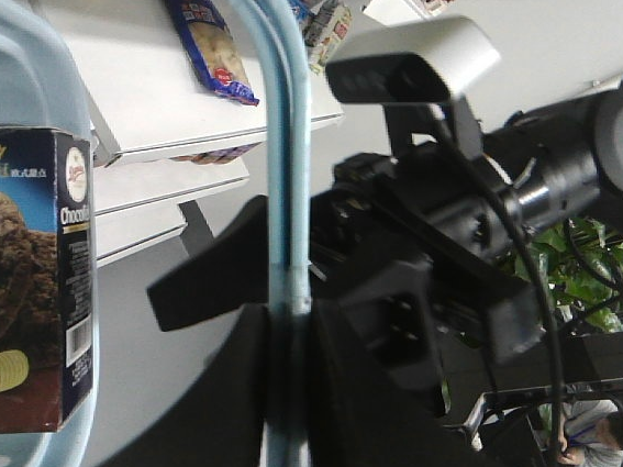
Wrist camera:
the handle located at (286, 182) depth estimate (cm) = 11.1
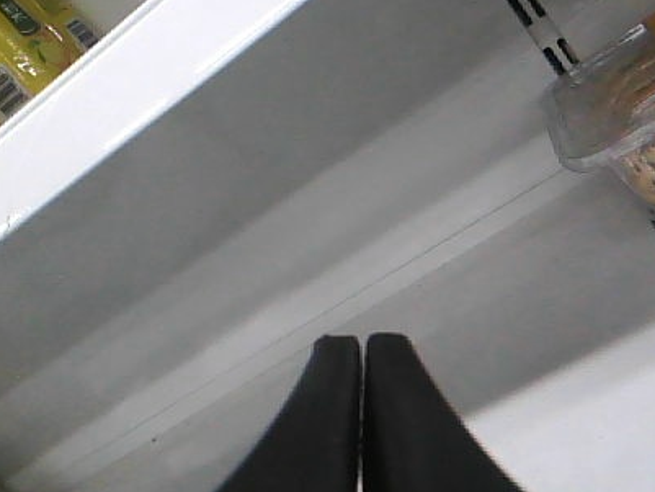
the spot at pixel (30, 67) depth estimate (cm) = 51.6
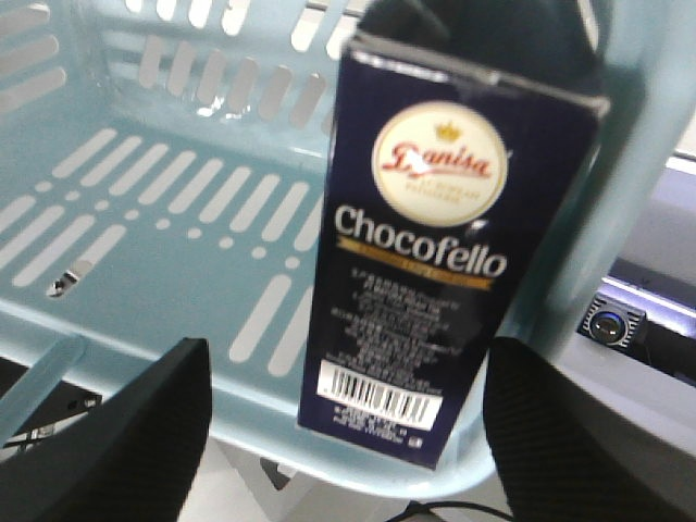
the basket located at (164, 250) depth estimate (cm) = 26.1
